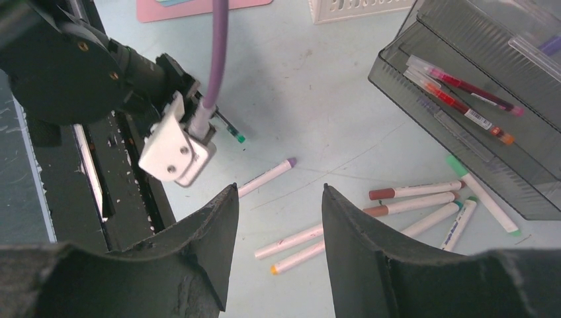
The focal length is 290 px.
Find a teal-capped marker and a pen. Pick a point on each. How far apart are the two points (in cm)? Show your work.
Teal-capped marker: pixel (509, 226), depth ≈ 35.0 cm
Pen: pixel (421, 79), depth ≈ 33.8 cm
Gap across the image ≈ 21.3 cm
Depth gap = 35.0 − 33.8 = 1.2 cm
Straight-line distance = √(gap across the image² + depth gap²) = √(21.3² + 1.2²) = 21.3 cm
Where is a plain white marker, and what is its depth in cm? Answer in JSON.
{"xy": [310, 233], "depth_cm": 35.7}
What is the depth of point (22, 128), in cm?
40.2
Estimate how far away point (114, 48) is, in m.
0.243
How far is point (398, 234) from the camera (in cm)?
8.6
